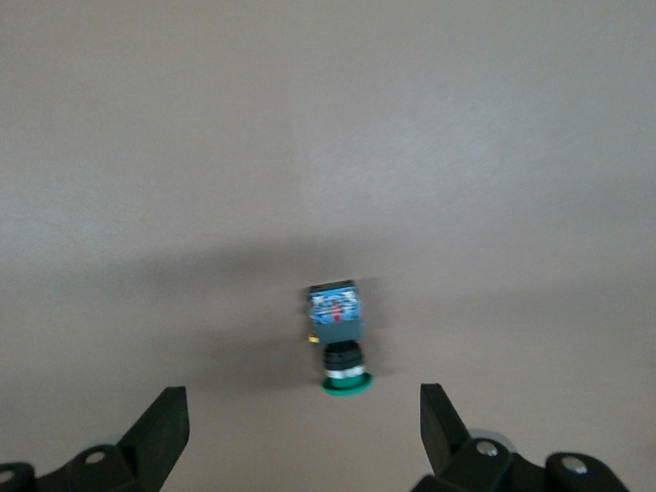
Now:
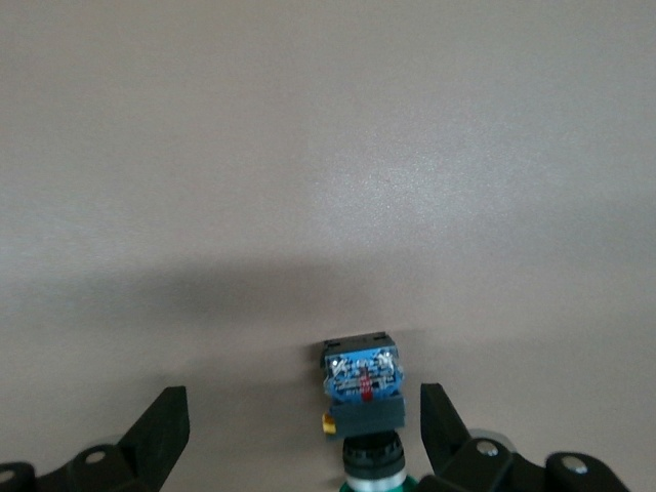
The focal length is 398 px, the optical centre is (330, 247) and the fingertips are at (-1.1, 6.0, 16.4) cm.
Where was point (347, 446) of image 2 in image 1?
[326, 351]
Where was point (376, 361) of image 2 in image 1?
[343, 296]
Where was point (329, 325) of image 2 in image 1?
[313, 275]
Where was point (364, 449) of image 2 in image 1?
[336, 352]
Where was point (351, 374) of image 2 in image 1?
[326, 304]
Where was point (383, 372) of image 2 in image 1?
[348, 303]
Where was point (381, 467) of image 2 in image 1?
[347, 362]
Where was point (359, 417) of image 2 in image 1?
[332, 332]
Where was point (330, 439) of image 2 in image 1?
[314, 346]
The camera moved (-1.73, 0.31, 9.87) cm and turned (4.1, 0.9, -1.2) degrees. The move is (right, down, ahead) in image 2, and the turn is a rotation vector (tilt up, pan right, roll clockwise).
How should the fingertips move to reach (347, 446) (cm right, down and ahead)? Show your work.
Same point in image 1: (326, 351)
Lens distortion: small
With the camera's turn undone = (326, 351) rotated by (-4.1, -0.9, 1.2) degrees = (317, 382)
Disparity in y = 382 − 446 = -64 px
Pixels from centre = 382 − 247 = 135 px
Depth = (focal length × move down − pixels from centre × move ahead) ÷ disparity = (398 × 0.31 − 135 × 9.87) ÷ (-64) = (123.38 − 1332.45) ÷ (-64) = -1209.07 ÷ (-64) = 18.9 cm
Right of the camera = (x − centre x) × depth ÷ focal length = (347 − 330) × 18.9 ÷ 398 = 0.8 cm
Down from the camera = (y − centre y) × depth ÷ focal length = (446 − 247) × 18.9 ÷ 398 = 9.4 cm
Offset = (right, down, depth) − fingertips = (0.8, 9.4, 18.9) − (-1.1, 6.0, 16.4) = (1.9, 3.4, 2.5) cm
Between the fingers? no
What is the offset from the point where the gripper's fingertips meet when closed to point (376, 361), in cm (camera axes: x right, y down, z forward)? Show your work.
Same point in image 1: (343, 296)
Lens distortion: small
With the camera's turn undone = (343, 296) rotated by (-4.1, -0.9, 1.2) degrees = (336, 325)
Disparity in x = 336 − 376 = -40 px
Pixels from centre = 336 − 330 = 6 px
Depth = (focal length × move right − pixels from centre × move ahead) ÷ disparity = (398 × (-1.73) − 6 × 9.87) ÷ (-40) = (-688.54 − 59.22) ÷ (-40) = -747.76 ÷ (-40) = 18.7 cm
Right of the camera = (x − centre x) × depth ÷ focal length = (376 − 330) × 18.7 ÷ 398 = 2.2 cm
Down from the camera = (y − centre y) × depth ÷ focal length = (361 − 247) × 18.7 ÷ 398 = 5.4 cm
Offset = (right, down, depth) − fingertips = (2.2, 5.4, 18.7) − (-1.1, 6.0, 16.4) = (3.3, -0.6, 2.3) cm
Between the fingers? no
